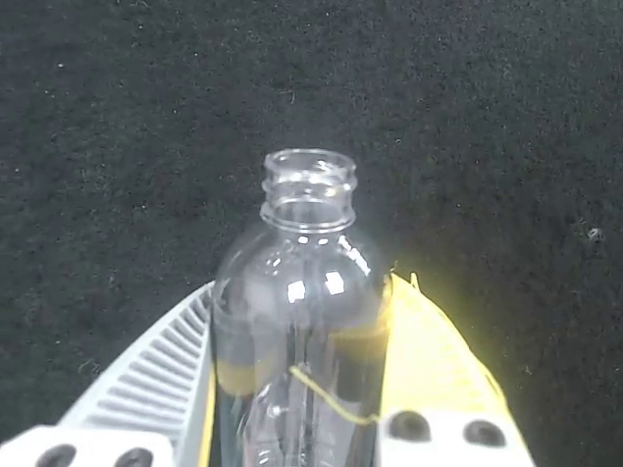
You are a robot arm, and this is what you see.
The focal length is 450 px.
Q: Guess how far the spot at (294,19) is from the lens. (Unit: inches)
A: 8.5 in
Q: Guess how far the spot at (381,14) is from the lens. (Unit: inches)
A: 9.0 in
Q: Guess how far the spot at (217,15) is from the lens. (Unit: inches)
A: 8.0 in
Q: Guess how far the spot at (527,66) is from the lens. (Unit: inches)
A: 9.8 in
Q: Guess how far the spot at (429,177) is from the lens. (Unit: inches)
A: 8.7 in
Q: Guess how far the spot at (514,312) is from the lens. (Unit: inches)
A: 9.0 in
